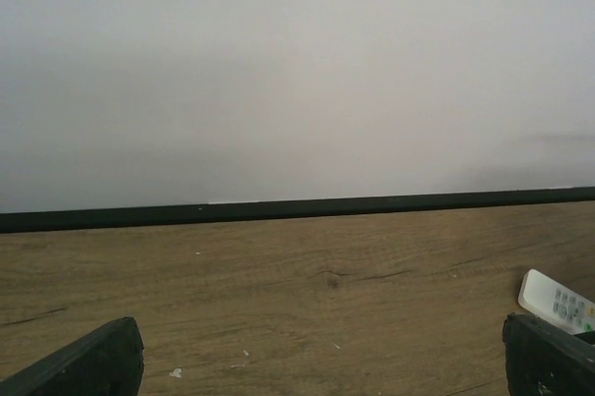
- the remote at (543, 297) sideways correction (cm; use signs: + is left): -26.4
- forward distance from fingertips along the gripper's pointing direction to the remote at (543, 297) (cm): 28.9
